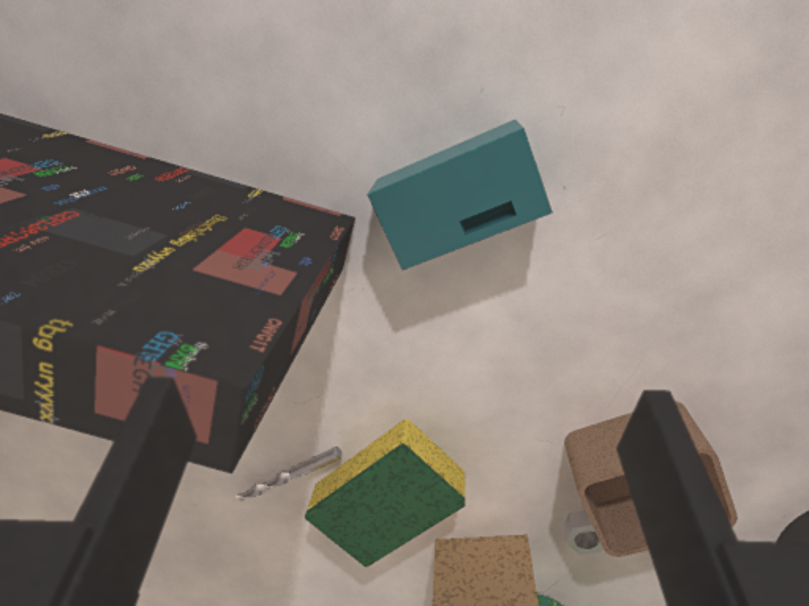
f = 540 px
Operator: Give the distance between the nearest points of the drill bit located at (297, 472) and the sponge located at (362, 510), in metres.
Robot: 0.006
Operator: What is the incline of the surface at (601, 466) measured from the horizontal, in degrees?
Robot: 90
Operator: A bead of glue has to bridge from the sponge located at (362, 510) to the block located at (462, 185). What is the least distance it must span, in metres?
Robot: 0.118
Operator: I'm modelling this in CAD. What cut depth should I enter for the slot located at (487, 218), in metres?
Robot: 0.015
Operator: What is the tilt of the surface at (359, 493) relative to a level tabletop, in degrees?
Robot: 0
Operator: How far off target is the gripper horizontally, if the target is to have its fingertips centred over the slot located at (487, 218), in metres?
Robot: 0.026
